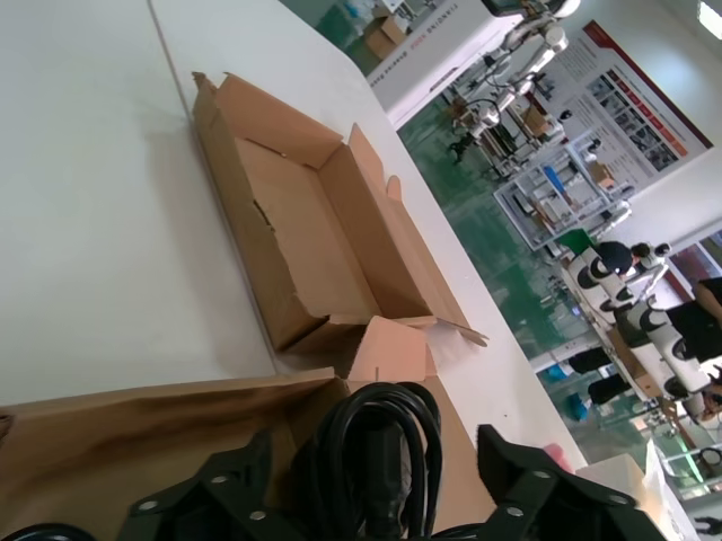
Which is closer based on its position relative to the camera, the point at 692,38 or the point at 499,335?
the point at 499,335

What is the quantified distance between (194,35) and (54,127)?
0.931ft

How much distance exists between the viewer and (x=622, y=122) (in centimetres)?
631.4

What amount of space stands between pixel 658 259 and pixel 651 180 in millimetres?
1283

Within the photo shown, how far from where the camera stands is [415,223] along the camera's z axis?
72.1 cm

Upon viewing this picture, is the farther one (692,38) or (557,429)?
(692,38)

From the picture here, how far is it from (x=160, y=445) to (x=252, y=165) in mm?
282

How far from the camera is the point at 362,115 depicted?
834 mm

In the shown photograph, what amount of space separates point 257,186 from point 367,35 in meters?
5.279

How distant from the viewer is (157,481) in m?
0.209

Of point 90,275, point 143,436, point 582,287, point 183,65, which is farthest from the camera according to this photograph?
point 582,287

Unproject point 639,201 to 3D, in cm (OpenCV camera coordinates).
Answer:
(388.4, -100.5, 615.6)

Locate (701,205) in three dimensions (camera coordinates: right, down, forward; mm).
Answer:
(4537, -898, 5857)

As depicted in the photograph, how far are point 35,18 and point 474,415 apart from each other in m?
0.537

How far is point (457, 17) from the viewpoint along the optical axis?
2.080 m

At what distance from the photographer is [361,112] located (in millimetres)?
843

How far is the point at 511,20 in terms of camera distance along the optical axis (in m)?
2.110

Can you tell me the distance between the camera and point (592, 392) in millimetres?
3002

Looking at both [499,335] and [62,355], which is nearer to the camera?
[62,355]

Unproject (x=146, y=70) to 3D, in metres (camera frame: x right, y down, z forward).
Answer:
(-0.196, -0.183, 0.395)

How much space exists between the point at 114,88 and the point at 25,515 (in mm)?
309

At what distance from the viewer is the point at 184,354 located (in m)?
0.261

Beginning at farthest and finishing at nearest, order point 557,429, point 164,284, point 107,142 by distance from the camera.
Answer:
1. point 557,429
2. point 107,142
3. point 164,284
